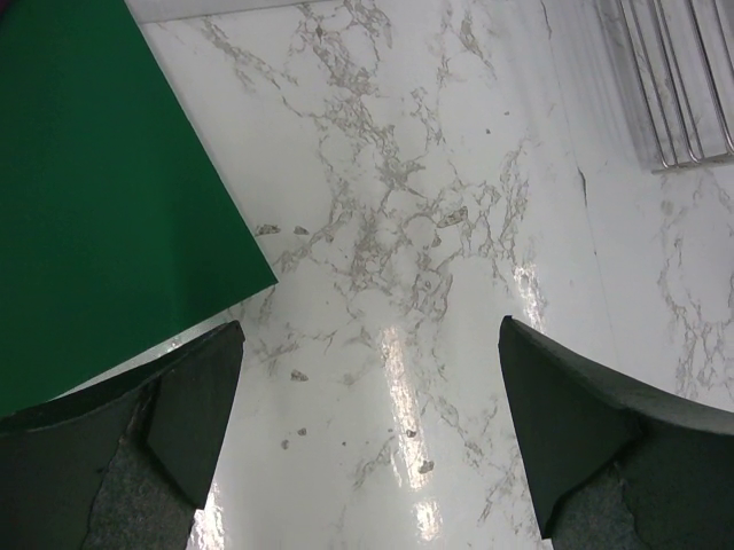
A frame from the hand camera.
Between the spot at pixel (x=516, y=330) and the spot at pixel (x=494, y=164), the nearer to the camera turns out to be the spot at pixel (x=516, y=330).
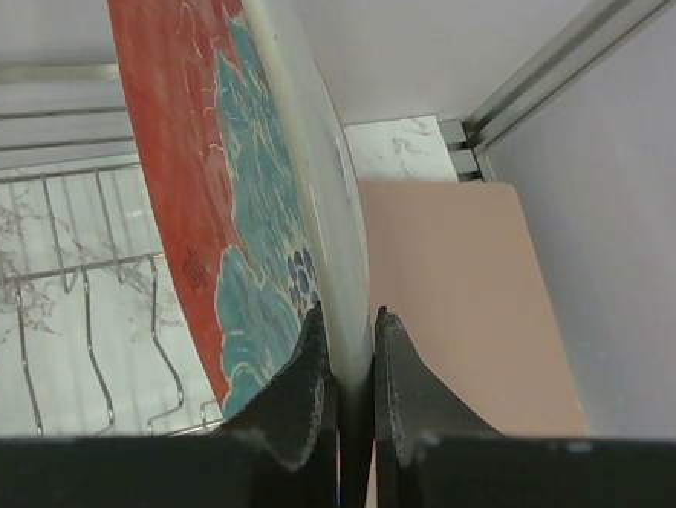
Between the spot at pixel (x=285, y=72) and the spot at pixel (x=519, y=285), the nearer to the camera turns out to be the spot at pixel (x=285, y=72).
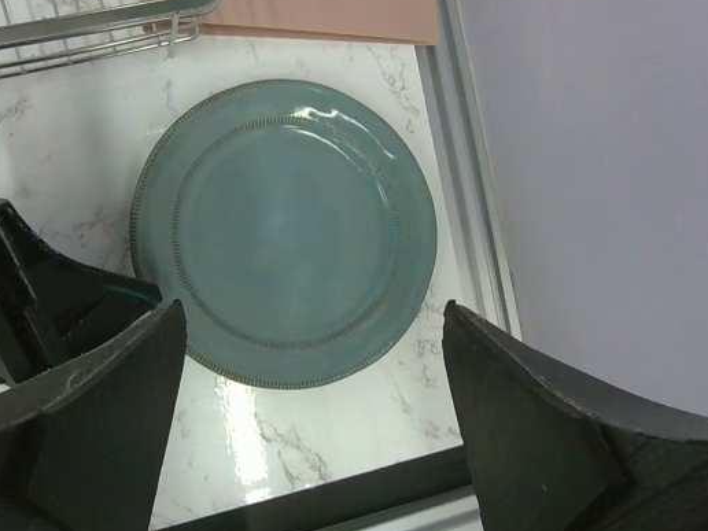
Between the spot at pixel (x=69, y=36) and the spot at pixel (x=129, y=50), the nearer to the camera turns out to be the spot at pixel (x=69, y=36).
